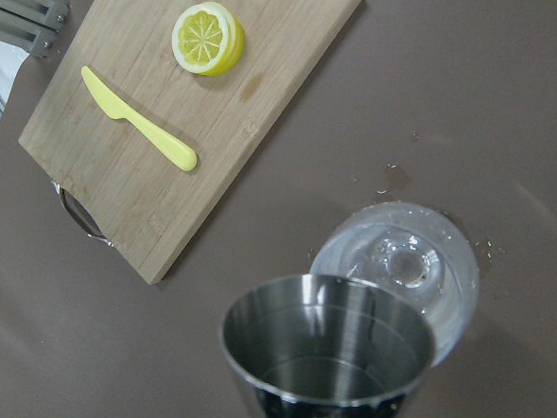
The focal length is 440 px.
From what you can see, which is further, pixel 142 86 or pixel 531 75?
pixel 142 86

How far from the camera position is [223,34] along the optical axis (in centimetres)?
37.5

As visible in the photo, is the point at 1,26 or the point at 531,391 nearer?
the point at 531,391

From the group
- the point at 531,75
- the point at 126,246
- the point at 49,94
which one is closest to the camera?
the point at 531,75

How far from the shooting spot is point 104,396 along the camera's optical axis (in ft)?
1.59

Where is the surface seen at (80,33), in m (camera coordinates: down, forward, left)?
(-0.185, 0.461, 0.209)

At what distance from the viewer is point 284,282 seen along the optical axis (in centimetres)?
20.4

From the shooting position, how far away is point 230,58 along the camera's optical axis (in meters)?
0.38

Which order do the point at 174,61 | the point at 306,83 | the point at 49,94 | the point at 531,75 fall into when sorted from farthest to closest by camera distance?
the point at 49,94
the point at 174,61
the point at 306,83
the point at 531,75

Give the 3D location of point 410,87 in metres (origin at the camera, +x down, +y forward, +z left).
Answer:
(-0.098, 0.356, -0.107)

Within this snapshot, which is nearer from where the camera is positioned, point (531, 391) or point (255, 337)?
point (255, 337)

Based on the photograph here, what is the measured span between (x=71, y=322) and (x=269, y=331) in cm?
38.3

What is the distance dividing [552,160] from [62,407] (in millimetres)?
556

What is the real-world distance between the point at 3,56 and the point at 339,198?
61.6 cm

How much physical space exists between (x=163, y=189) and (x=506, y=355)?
32.7 cm

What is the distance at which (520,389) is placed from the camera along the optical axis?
0.33 meters

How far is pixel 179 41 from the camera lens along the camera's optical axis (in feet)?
1.29

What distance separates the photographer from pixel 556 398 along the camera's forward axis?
323 mm

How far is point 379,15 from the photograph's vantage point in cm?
36.3

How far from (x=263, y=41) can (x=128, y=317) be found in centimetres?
31.3

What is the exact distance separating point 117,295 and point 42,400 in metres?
0.18

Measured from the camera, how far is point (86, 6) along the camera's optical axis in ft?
1.55

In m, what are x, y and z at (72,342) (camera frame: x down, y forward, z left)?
(0.153, 0.501, 0.235)
